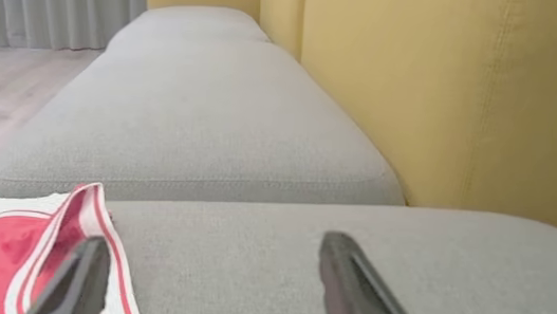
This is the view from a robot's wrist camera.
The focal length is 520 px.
nearer to lens (the spot at pixel (5,295) / the spot at pixel (127,96))	the spot at pixel (5,295)
the spot at pixel (51,252) observed depth	320 mm
viewer distance to the spot at pixel (119,14)	3546 mm
